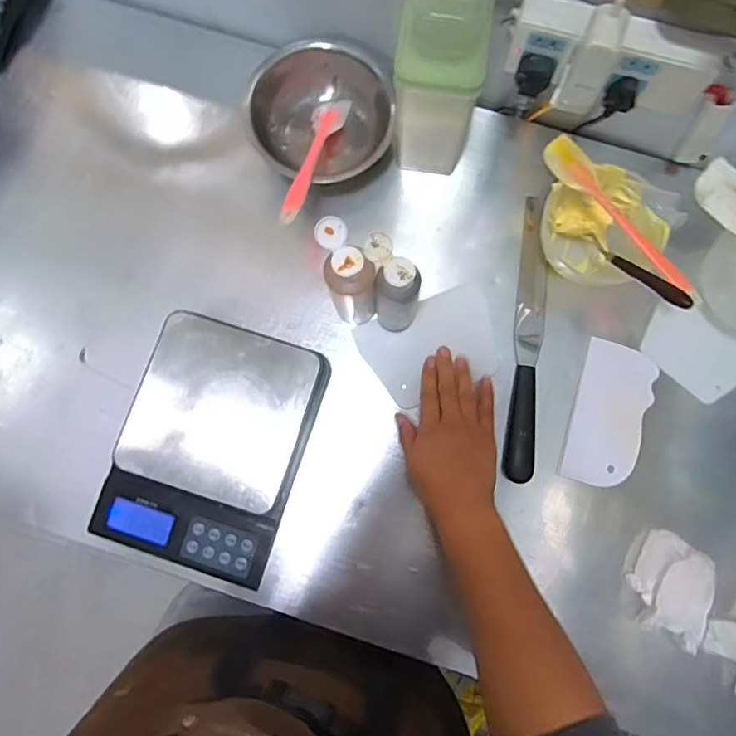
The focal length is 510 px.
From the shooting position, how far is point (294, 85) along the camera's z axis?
22.29 inches

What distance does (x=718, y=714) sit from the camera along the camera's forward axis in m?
0.81

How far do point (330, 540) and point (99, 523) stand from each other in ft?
1.19

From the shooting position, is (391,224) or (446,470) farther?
(391,224)

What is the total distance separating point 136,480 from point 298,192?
1.079 ft

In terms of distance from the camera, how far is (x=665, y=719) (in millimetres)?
933

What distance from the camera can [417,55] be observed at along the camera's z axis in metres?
0.43

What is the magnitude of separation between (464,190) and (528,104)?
118 mm

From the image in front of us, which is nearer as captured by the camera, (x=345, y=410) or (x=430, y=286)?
(x=430, y=286)

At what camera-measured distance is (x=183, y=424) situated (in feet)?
1.69

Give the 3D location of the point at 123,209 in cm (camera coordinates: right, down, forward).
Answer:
(-29.6, -19.3, 62.6)

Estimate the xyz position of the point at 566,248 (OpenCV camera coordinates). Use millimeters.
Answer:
(225, -136, 569)

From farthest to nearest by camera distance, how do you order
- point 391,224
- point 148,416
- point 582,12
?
point 391,224, point 148,416, point 582,12

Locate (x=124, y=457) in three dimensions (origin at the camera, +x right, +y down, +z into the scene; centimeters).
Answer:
(-23.5, 8.6, 51.4)

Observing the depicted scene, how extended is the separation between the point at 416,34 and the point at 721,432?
92.7 cm

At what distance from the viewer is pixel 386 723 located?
0.46 meters

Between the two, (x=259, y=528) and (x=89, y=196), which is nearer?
(x=259, y=528)

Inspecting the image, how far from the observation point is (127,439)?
51.3 centimetres

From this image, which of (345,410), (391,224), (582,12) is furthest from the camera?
(345,410)

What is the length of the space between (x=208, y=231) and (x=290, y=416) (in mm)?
275

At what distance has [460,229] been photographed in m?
0.58

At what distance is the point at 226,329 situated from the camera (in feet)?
1.73

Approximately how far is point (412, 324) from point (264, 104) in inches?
11.59
